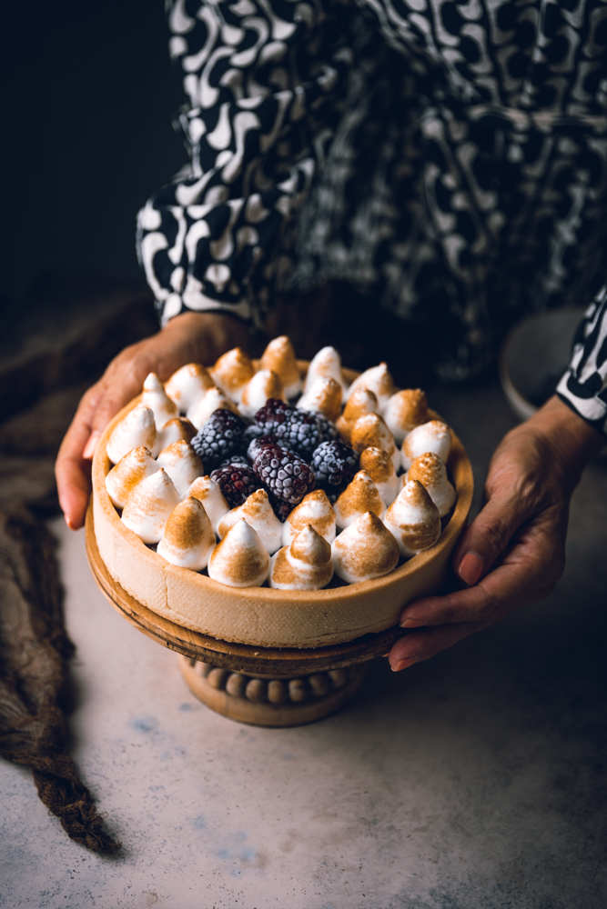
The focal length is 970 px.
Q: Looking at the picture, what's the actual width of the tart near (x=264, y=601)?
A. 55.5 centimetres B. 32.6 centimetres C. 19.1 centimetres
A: C
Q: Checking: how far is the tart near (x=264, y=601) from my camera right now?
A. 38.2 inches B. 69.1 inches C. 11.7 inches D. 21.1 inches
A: D
